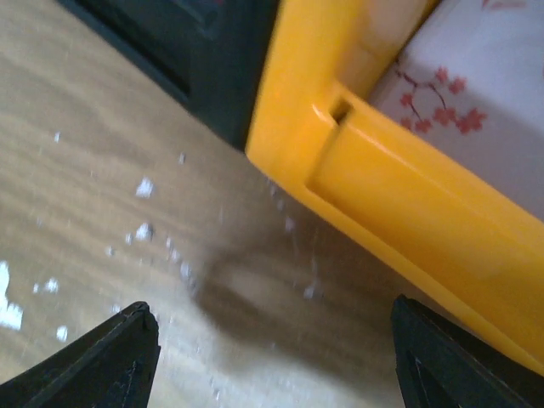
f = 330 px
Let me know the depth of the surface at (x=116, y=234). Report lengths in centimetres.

11.6 centimetres

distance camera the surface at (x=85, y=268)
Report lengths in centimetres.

11.9 centimetres

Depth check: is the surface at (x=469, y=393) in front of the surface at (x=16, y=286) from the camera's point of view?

yes

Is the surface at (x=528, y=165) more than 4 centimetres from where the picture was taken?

yes

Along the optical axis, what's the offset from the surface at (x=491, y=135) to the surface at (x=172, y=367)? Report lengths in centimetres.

2.1 centimetres

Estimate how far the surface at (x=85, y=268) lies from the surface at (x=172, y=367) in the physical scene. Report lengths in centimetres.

4.7 centimetres

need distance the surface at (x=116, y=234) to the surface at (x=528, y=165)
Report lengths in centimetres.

12.9 centimetres

